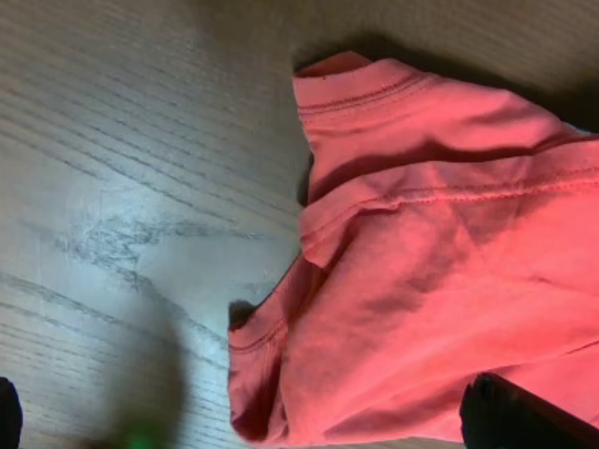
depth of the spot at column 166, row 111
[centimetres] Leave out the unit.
23.7

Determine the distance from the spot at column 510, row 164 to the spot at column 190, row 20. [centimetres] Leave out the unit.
16.8

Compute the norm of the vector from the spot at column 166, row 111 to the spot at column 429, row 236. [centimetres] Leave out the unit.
14.3

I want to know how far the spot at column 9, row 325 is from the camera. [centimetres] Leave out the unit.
26.1

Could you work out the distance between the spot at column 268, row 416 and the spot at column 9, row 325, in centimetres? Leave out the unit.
15.7

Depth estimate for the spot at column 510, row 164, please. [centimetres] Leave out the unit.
25.5

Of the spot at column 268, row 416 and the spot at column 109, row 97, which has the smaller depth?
spot at column 109, row 97

